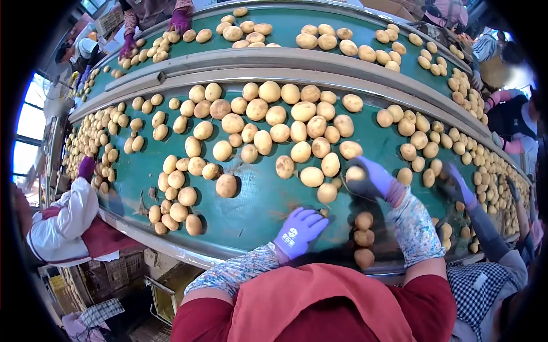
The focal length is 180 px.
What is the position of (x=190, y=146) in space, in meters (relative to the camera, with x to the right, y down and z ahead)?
(-0.257, -0.091, 0.438)

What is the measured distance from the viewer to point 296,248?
0.36 meters

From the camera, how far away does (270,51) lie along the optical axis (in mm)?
385

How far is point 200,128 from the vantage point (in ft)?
1.41

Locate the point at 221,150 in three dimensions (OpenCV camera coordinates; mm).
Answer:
(-162, -75, 440)

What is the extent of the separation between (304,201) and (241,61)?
44.8cm

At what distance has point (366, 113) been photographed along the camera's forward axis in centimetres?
45.8

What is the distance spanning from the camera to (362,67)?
375 millimetres

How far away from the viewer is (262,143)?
1.387ft

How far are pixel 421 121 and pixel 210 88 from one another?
669 mm

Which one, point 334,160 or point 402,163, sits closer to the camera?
point 334,160

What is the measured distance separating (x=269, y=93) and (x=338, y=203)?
35.2 cm

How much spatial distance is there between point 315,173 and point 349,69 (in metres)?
0.31

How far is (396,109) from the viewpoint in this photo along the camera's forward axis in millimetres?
413

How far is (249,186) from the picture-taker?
46.8cm

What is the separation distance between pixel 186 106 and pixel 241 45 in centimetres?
27.3

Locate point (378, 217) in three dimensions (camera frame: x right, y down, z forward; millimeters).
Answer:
(279, 115, 448)

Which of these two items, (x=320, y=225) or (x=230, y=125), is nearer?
(x=320, y=225)

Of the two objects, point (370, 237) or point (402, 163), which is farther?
point (402, 163)

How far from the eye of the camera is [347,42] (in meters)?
0.42

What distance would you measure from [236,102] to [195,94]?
149 mm
